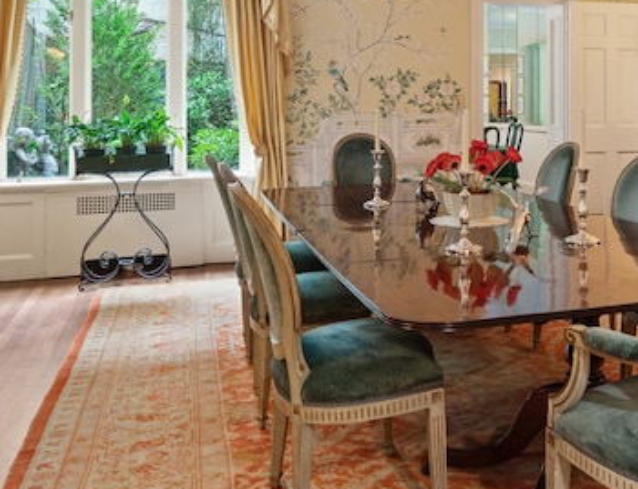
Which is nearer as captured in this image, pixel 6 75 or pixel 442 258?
pixel 442 258

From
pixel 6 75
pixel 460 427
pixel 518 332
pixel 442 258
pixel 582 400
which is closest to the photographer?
pixel 582 400

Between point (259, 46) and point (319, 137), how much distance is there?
80 centimetres

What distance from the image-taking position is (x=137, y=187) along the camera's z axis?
571 centimetres

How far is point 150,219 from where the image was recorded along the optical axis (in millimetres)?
5886

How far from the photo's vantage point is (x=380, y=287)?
6.24ft

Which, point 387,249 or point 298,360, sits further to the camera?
point 387,249

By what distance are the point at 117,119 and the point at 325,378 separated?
13.8 ft

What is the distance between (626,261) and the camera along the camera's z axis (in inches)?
83.0

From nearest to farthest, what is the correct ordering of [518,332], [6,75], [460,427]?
1. [460,427]
2. [518,332]
3. [6,75]

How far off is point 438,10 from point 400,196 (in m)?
2.80

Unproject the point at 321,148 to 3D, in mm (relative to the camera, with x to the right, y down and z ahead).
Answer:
(32, -739, 5994)

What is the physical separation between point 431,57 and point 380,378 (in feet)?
15.1

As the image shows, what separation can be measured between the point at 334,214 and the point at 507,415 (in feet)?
3.59

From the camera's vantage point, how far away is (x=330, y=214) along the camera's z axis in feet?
10.7

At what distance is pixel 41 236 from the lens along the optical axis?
5.70 meters

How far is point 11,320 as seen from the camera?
4601 millimetres

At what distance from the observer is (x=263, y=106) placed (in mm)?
5720

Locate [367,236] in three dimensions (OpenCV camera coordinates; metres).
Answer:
(0.17, -0.03, 2.68)

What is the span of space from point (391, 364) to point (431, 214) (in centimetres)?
126

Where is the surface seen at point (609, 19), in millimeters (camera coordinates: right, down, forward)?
(2449, -1901, 6280)

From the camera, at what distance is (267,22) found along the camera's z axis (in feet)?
18.5

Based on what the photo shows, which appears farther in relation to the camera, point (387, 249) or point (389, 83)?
point (389, 83)
